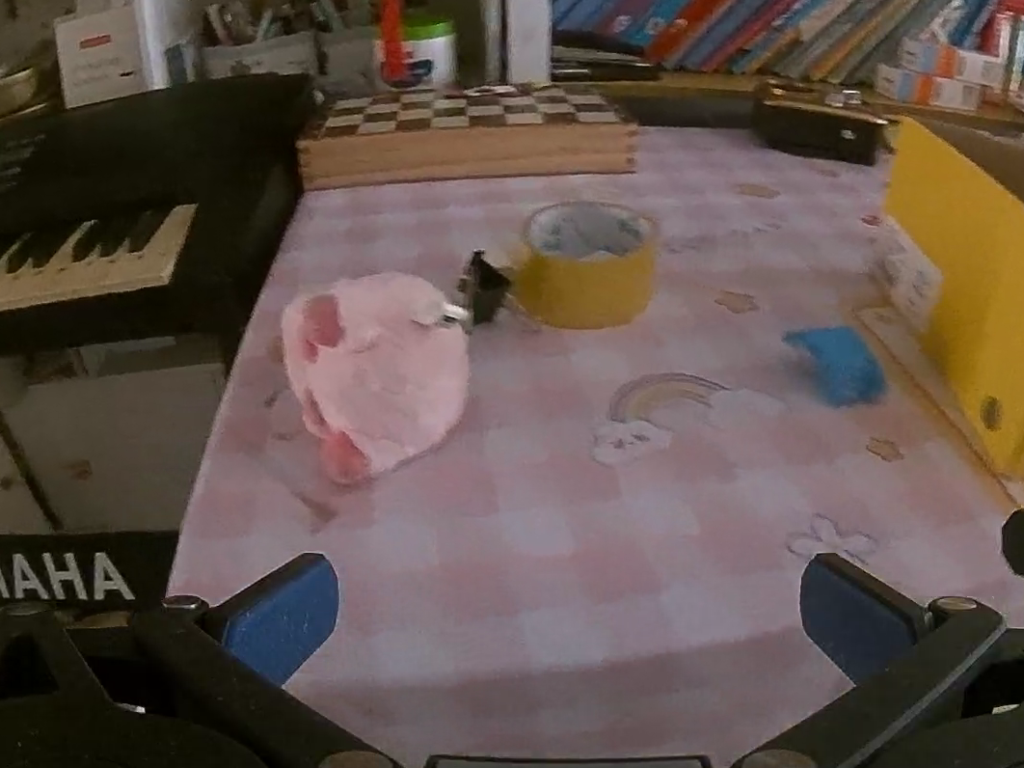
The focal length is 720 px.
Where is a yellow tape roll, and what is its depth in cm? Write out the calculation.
Pixel: (590, 271)
Edges: (526, 259), (655, 273)
Span in the image = sqrt((655 - 526)^2 + (273 - 259)^2) = 130 px
True span ≈ 7.7 cm
Depth = focal length * true span / span in the image = 720 * 7.7 / 130 = 42.6 cm
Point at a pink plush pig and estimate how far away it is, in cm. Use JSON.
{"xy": [376, 368], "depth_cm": 28.5}
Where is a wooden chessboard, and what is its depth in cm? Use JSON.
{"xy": [483, 132], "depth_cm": 57.2}
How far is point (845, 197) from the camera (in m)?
0.605
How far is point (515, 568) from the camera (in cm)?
27.6
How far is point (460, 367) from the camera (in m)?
0.308
